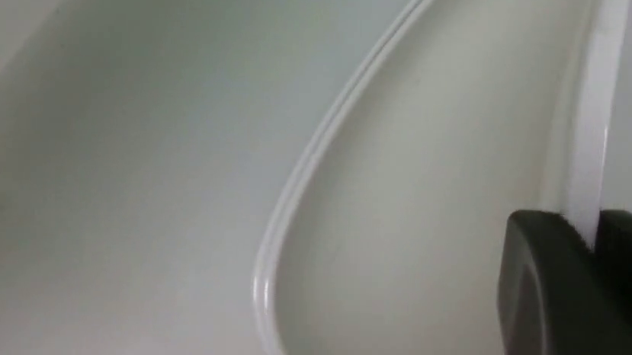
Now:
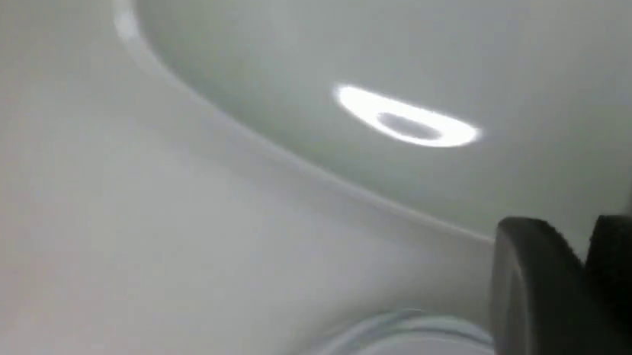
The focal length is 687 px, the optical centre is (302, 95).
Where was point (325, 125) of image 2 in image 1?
out of view
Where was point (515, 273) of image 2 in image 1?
on the gripper
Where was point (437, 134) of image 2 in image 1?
out of view
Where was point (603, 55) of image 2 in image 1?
out of view
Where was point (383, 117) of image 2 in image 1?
out of view
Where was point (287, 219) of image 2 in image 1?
out of view
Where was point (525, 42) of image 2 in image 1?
out of view
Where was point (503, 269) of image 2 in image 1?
on the gripper
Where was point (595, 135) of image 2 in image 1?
out of view
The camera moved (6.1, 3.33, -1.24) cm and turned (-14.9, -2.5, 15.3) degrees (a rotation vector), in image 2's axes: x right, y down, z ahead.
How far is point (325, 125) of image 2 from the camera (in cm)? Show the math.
Match in image 1: out of view, so can't triangulate
Estimated depth ≈ 24.8 cm
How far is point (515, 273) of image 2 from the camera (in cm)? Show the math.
Match in image 1: it moves with the camera, so can't triangulate
Estimated depth ≈ 9.9 cm
